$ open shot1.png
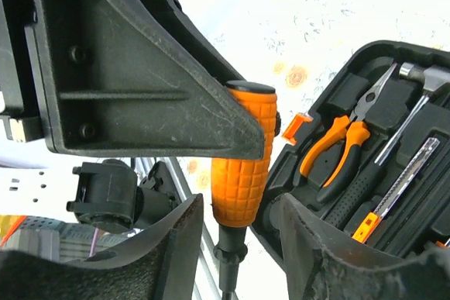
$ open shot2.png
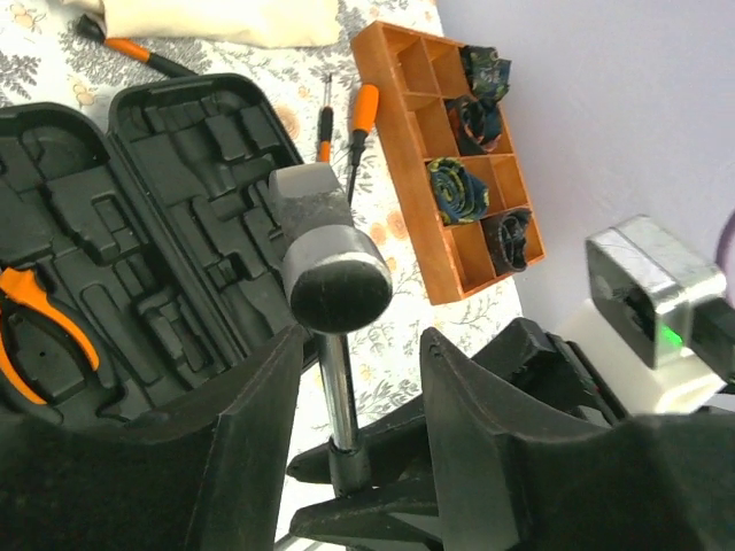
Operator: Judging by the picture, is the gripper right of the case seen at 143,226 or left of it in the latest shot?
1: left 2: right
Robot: 2: right
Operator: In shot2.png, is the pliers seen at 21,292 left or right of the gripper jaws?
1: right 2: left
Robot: 2: left
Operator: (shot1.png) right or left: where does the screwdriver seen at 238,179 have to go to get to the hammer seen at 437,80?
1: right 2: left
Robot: 1: right
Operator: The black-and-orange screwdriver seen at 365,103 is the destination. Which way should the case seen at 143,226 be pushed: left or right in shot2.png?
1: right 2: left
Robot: 1: right
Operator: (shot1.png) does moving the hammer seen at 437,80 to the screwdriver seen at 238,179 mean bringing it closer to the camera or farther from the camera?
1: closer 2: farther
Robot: 1: closer
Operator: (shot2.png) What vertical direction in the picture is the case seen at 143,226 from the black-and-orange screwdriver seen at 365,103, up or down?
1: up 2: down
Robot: 2: down
